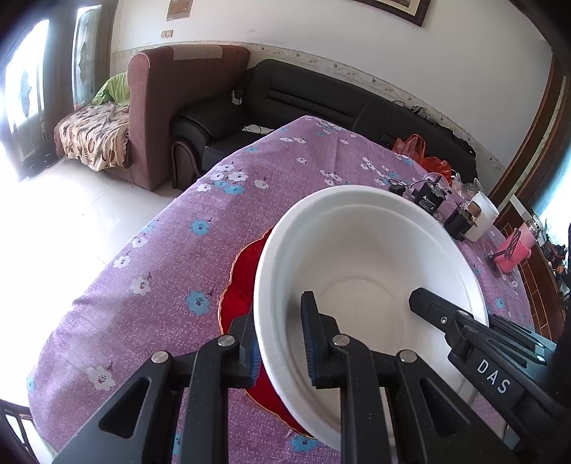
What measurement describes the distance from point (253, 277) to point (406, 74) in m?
1.761

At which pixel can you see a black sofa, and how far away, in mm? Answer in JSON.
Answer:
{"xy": [321, 96], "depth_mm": 1208}

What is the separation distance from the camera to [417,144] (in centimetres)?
92.6

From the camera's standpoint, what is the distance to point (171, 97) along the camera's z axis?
2.932ft

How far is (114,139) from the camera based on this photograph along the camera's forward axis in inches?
37.32

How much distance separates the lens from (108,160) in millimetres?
1043

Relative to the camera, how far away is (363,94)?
1.159 metres

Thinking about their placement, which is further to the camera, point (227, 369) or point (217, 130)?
point (217, 130)

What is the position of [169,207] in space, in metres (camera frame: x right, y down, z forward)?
(-0.140, -0.040, 0.239)

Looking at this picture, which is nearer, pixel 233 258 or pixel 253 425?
pixel 253 425

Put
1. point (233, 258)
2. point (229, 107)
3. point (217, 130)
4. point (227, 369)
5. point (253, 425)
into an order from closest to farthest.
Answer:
point (227, 369)
point (253, 425)
point (233, 258)
point (217, 130)
point (229, 107)

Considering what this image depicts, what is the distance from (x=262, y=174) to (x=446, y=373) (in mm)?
316

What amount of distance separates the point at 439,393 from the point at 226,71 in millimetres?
1679

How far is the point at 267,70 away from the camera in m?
1.184

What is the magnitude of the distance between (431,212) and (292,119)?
116.7 centimetres

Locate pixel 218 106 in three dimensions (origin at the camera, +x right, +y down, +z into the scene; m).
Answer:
(-0.405, -0.817, 1.120)

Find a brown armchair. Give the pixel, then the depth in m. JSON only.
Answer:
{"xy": [167, 104], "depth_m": 0.897}

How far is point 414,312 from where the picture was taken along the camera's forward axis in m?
0.141

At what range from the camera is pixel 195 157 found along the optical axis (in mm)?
1120
